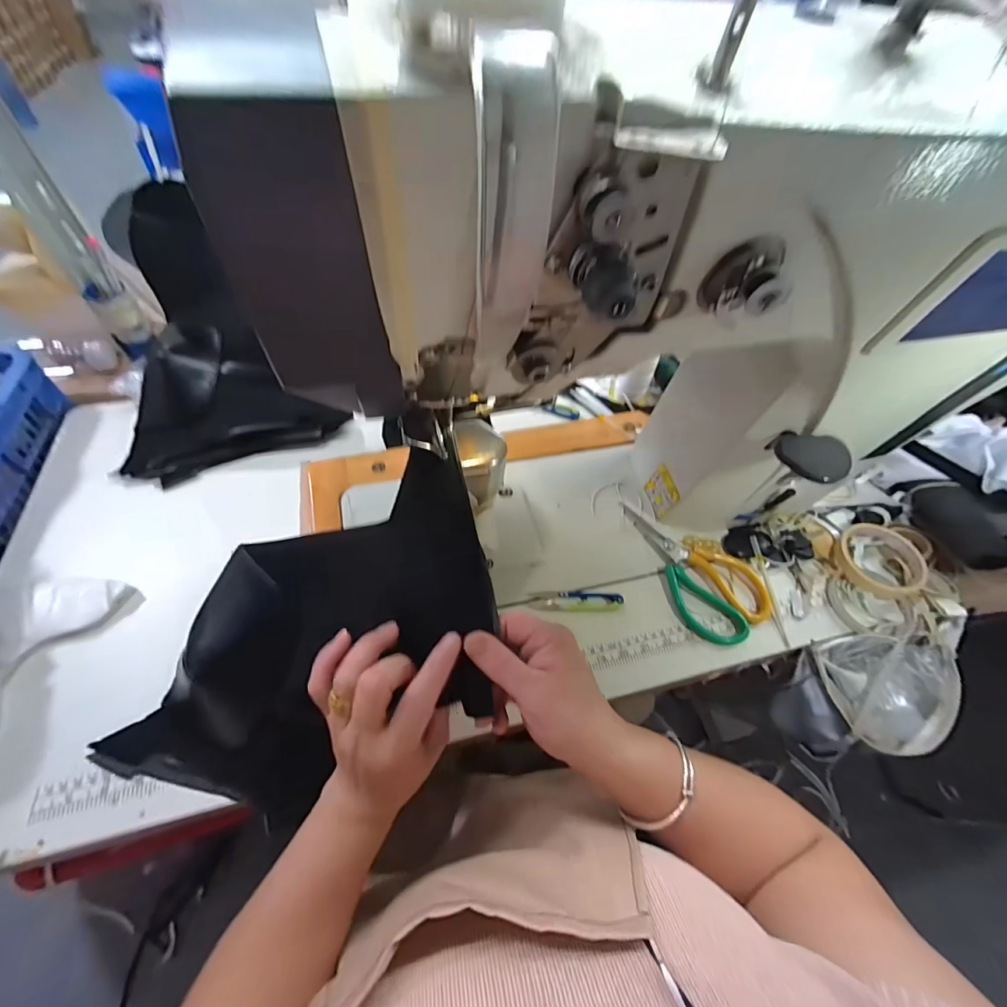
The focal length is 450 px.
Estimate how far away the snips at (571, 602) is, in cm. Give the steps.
Edges: (531, 601), (624, 601)
Actual size across the line of sight ≈ 10.1 cm
Apparent size = 624 − 531 = 93 px
Distance = focal length × actual size / apparent size = 450 × 10.1 / 93 = 48.9 cm
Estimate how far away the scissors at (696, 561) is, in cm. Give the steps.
Edges: (624, 514), (772, 606)
Actual size across the line of sight ≈ 20.2 cm
Apparent size = √((772 − 624)² + (606 − 514)²) = 174 px
Distance = focal length × actual size / apparent size = 450 × 20.2 / 174 = 52.2 cm
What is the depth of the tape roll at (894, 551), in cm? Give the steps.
Edges: (834, 562), (927, 562)
Actual size across the line of sight ≈ 10.8 cm
Apparent size = 927 − 834 = 93 px
Distance = focal length × actual size / apparent size = 450 × 10.8 / 93 = 52.3 cm
